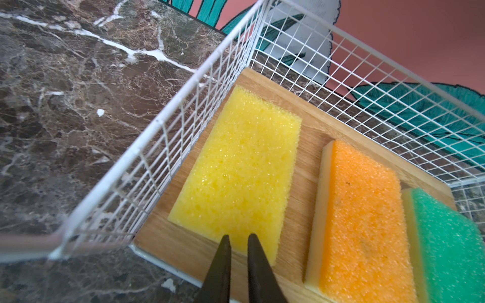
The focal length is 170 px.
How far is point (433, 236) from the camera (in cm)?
14.7
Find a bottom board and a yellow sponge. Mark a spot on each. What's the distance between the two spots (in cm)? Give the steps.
Bottom board: at (174, 244), depth ≈ 10.5 cm
Yellow sponge: at (233, 197), depth ≈ 11.8 cm
Gap across the image ≈ 4.3 cm
Depth gap = 11.8 - 10.5 = 1.3 cm
Straight-line distance = √(gap across the image² + depth gap²) = √(4.3² + 1.3²) = 4.5 cm
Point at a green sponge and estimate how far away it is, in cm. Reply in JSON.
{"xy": [435, 234], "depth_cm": 14.8}
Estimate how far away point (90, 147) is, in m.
0.13
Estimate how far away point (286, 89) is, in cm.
20.3
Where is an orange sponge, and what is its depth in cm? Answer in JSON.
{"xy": [359, 268], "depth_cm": 11.6}
